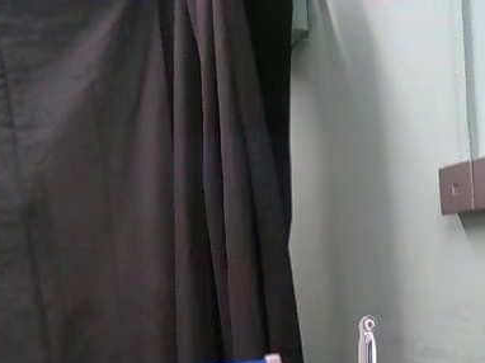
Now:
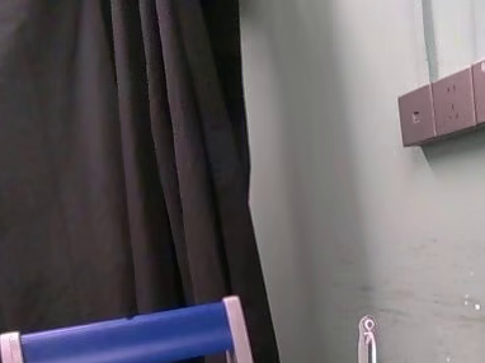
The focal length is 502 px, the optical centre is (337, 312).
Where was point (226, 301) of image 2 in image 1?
[268, 359]
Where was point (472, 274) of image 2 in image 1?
out of view
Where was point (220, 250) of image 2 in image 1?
[260, 300]
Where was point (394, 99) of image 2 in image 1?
[435, 170]
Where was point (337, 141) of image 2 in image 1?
[376, 199]
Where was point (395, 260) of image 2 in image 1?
[427, 319]
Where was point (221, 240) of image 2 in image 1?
[261, 290]
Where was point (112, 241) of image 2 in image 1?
[157, 282]
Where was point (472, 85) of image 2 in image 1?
out of view
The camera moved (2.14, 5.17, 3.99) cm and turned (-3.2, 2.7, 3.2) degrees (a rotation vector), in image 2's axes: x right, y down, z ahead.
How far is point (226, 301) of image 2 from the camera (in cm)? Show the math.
Match in image 1: (268, 359)
Lens distortion: small
With the camera's turn undone = (268, 359) rotated by (3.2, -2.7, -3.2) degrees = (246, 336)
Shift in y = 336 - 301 = 35 px
Pixels from centre = 336 - 312 = 24 px
Depth = (focal length * move down - pixels from centre * move ahead) / shift = (502 * 5.17 - 24 * 3.99) / 35 = (2595.34 - 95.76) / 35 = 2499.58 / 35 = 71.4 cm
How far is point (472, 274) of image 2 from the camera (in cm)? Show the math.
Match in image 1: out of view, so can't triangulate
Estimated depth ≈ 85.2 cm
